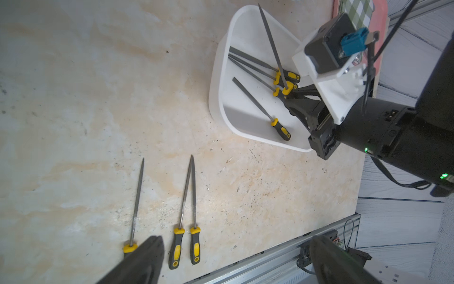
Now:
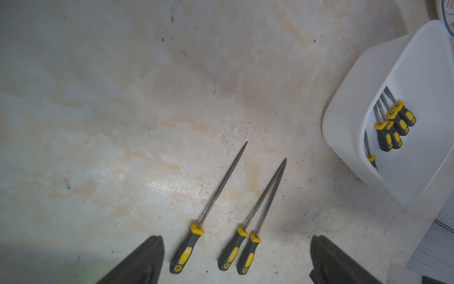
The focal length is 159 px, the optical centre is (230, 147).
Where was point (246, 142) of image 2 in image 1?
[143, 159]
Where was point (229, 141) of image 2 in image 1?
[125, 165]
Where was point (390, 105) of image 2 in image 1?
[270, 73]
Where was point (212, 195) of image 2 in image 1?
[133, 215]
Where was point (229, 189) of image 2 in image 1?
[147, 202]
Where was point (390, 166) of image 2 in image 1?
[298, 120]
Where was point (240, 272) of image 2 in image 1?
[193, 263]
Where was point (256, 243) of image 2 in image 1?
[197, 234]
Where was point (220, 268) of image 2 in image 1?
[170, 268]
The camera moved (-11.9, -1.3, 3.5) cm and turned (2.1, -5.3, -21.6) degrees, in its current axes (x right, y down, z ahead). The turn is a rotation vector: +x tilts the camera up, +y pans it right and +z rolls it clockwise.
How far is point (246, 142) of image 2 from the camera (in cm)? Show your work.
Same point in image 1: (143, 159)
Lens distortion: small
Corrected for the turn = (143, 159) rotated by (-2.1, 5.3, 21.6) degrees = (162, 135)
Disparity in x = 162 - 246 = -84 px
Pixels from centre = 162 - 230 = -68 px
Depth = (focal length * move right - pixels from centre * move ahead) / disparity = (159 * (-11.9) - (-68) * 3.5) / (-84) = (-1892.1 - (-238)) / (-84) = -1654.1 / (-84) = 19.7 cm
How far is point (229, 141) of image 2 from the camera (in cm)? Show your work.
Same point in image 1: (125, 165)
Lens distortion: small
Corrected for the turn = (125, 165) rotated by (-2.1, 5.3, 21.6) degrees = (144, 134)
Disparity in x = 144 - 229 = -85 px
Pixels from centre = 144 - 230 = -86 px
Depth = (focal length * move right - pixels from centre * move ahead) / disparity = (159 * (-11.9) - (-86) * 3.5) / (-85) = (-1892.1 - (-301)) / (-85) = -1591.1 / (-85) = 18.7 cm
